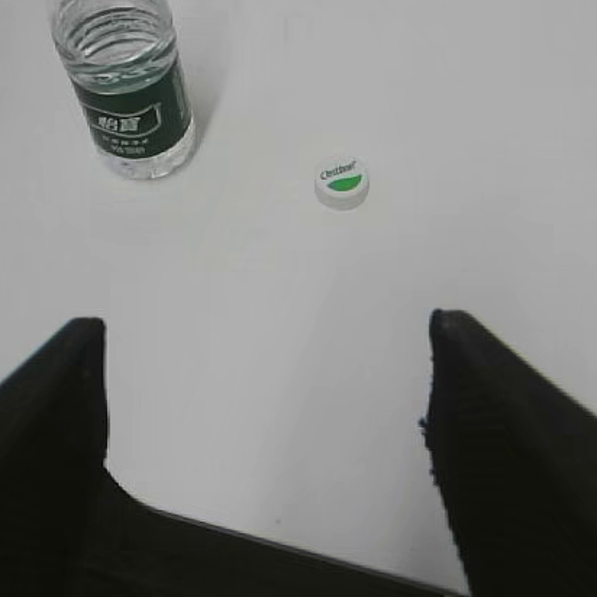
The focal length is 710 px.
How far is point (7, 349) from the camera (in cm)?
36.3
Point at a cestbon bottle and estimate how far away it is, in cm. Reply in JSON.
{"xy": [115, 54], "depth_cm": 33.9}
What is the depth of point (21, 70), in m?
0.47
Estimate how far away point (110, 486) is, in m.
0.33
